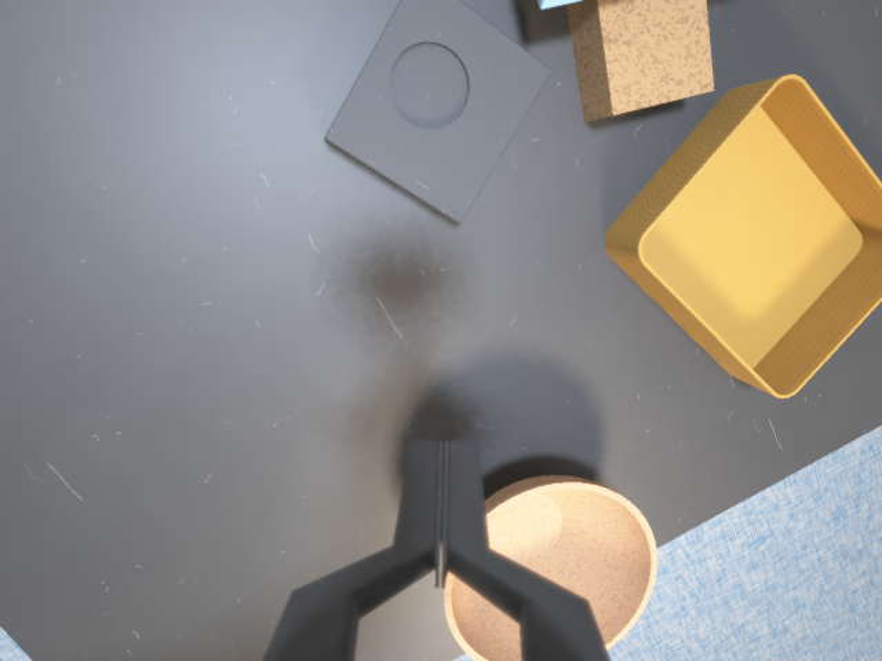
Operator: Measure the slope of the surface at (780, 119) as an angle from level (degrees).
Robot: 89
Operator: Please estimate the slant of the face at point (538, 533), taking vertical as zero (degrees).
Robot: 90
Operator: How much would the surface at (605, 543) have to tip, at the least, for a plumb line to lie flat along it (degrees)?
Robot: 35
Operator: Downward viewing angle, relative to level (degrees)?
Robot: 72
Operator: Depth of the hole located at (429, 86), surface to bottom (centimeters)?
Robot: 0.4
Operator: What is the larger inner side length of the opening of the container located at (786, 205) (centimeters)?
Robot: 14.4
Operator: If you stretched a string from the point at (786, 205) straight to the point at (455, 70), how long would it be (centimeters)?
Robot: 22.8
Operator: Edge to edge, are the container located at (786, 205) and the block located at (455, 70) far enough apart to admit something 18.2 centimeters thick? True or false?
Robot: false
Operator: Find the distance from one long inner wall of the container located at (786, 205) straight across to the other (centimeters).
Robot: 12.2
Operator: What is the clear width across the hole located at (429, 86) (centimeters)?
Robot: 4.0
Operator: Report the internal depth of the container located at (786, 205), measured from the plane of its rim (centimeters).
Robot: 3.8
